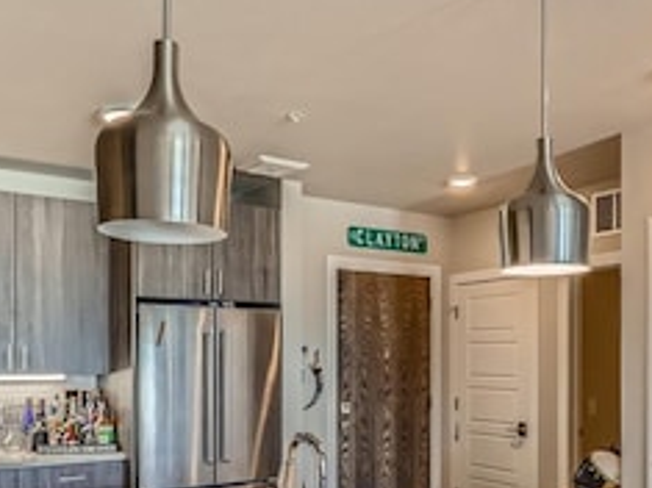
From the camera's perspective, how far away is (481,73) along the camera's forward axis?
2964mm

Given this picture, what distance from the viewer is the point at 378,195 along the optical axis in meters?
5.14

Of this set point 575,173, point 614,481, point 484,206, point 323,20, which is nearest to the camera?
point 323,20

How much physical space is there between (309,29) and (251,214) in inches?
80.3

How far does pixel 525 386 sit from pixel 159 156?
4107 mm

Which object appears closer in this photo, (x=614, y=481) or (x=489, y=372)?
(x=614, y=481)

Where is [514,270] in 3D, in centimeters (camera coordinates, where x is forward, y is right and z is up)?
(204, 53, -8)

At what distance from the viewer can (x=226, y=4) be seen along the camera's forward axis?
244 centimetres

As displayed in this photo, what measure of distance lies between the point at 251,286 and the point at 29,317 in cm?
126

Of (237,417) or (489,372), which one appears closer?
(237,417)

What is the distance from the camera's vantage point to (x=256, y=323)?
445 centimetres

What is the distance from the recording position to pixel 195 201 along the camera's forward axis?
4.42 ft

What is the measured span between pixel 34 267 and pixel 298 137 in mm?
1719

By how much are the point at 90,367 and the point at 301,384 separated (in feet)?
4.43

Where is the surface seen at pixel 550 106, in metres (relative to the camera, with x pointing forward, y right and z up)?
(3.29, 0.98, 0.57)

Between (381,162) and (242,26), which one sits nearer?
(242,26)

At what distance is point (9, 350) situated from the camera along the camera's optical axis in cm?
416

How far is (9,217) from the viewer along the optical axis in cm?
428

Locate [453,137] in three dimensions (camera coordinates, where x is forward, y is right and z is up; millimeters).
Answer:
(3821, 649, 509)

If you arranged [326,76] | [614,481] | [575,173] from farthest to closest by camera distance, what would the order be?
[575,173], [614,481], [326,76]

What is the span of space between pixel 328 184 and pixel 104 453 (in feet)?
7.06

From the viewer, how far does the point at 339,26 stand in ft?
8.52

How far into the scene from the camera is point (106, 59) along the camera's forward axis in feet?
9.41
